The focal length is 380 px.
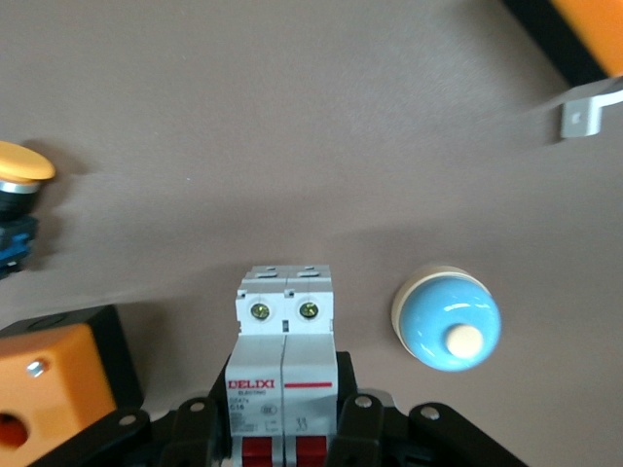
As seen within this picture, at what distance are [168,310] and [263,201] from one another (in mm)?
95

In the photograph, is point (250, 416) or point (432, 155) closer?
point (250, 416)

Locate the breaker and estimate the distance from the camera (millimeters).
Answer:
[286, 365], 118 millimeters

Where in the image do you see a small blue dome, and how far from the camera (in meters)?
(446,317), 0.211 meters

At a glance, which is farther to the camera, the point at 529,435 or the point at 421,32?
the point at 529,435

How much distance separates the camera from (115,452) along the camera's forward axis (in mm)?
98

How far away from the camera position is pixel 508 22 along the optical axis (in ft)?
0.700

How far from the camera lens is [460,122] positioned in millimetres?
226

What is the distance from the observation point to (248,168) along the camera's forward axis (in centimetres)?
22.9

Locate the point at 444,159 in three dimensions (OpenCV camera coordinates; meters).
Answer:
(0.080, -0.047, 0.230)

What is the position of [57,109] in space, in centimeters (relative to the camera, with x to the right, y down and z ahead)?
(-15.1, -7.4, 22.0)

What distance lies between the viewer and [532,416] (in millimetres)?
267

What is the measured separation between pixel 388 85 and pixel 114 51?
0.160 m

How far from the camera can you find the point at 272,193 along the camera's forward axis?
23.2 centimetres

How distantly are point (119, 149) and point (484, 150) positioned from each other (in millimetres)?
222

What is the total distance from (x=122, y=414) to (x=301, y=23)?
8.21 inches

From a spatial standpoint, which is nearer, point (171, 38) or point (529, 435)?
point (171, 38)

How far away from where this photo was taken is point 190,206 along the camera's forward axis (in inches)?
9.17

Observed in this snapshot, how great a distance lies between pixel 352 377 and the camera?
137 mm
